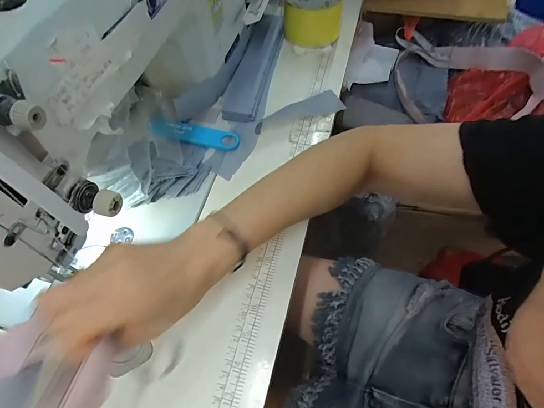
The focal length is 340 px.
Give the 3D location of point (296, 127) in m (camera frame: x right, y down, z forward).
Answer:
(0.032, -0.101, 0.445)

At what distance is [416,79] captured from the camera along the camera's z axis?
0.653 meters

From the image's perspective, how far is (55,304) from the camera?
0.209 metres

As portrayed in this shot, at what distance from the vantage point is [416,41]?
2.212 feet

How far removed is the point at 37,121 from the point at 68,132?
5.6cm

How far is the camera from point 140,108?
0.445m

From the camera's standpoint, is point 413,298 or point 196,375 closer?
point 196,375

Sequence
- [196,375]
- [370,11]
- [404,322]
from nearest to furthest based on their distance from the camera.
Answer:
1. [196,375]
2. [404,322]
3. [370,11]

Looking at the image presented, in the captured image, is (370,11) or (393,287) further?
(370,11)

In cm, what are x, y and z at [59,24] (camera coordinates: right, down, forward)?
(-13.3, -11.2, 21.1)

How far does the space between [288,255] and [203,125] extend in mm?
215

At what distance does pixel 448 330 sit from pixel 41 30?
494mm

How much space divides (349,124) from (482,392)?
0.506 metres

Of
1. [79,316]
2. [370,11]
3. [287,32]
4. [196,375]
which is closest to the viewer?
[79,316]

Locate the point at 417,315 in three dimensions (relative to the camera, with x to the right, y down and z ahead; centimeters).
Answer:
(21.0, 16.2, 49.1)

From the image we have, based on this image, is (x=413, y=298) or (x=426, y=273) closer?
(x=413, y=298)

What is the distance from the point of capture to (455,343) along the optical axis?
407 mm

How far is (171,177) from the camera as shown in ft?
1.290

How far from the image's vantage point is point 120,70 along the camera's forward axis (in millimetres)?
264

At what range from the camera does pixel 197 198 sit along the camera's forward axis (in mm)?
399

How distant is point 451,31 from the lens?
659 millimetres

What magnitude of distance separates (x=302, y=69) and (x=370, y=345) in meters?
0.417

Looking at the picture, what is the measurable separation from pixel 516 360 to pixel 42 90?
263mm
